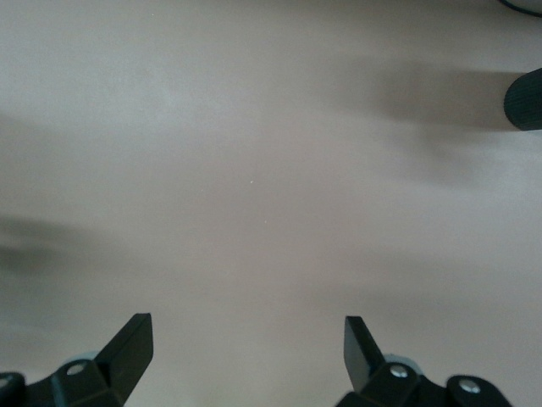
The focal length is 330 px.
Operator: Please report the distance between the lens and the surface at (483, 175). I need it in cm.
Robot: Roughly 57 cm.
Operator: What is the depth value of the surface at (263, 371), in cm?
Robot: It's about 64 cm away.
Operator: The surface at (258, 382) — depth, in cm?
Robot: That's 64 cm.
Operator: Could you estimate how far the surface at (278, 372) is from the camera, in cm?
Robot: 64 cm from the camera.
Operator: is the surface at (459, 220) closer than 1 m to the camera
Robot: yep
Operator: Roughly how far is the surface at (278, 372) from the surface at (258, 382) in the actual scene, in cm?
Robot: It's about 4 cm.
